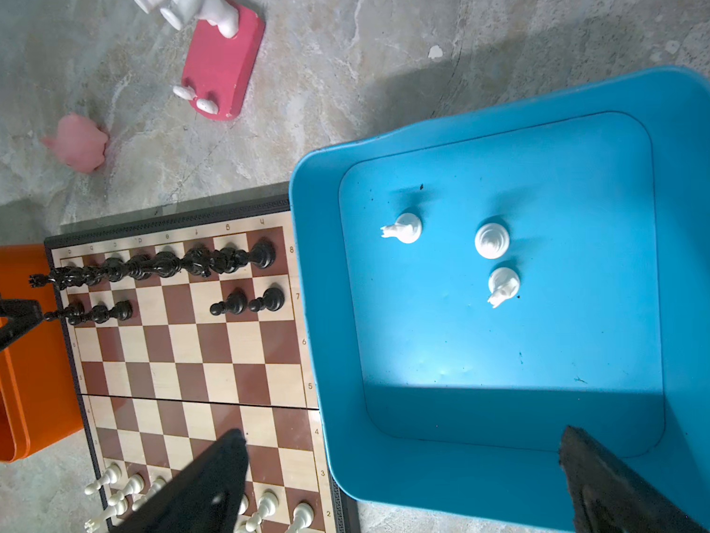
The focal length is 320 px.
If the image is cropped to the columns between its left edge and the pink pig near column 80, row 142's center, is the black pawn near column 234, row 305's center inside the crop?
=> no
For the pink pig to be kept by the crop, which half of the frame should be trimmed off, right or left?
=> right
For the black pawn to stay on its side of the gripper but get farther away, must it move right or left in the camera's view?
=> left
